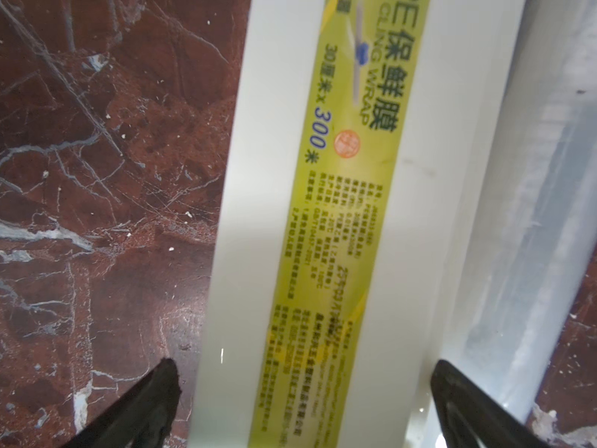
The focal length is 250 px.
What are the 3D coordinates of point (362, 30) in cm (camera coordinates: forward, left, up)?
(8.0, -2.0, 5.7)

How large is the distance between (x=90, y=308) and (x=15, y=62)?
0.543 feet

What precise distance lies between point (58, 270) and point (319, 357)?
0.679 ft

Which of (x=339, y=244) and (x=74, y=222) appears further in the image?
(x=74, y=222)

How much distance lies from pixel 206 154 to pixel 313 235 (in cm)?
12.1

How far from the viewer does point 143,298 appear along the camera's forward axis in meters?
0.18

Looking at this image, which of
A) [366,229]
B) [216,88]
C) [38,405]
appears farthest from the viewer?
[38,405]

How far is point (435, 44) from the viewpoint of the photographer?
0.08 meters

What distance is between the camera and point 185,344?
0.609 ft

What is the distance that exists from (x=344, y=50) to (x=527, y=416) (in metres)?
0.24

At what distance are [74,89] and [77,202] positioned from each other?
0.234ft

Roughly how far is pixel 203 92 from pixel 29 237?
0.16 meters

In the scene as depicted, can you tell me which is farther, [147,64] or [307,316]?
[147,64]

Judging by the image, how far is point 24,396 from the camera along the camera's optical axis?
19.6cm

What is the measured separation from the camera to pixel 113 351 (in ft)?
0.62

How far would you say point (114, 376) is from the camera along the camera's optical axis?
0.19 meters

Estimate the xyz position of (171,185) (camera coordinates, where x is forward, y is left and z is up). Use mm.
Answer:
(177, 87, 25)

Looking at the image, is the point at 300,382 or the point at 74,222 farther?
the point at 74,222

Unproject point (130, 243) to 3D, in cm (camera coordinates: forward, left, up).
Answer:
(18.2, 11.9, -1.3)

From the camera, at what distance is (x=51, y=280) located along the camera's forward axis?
188 millimetres

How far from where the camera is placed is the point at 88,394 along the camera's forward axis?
0.19 meters

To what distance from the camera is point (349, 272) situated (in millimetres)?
86

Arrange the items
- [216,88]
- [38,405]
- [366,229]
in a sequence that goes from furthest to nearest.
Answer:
[38,405]
[216,88]
[366,229]
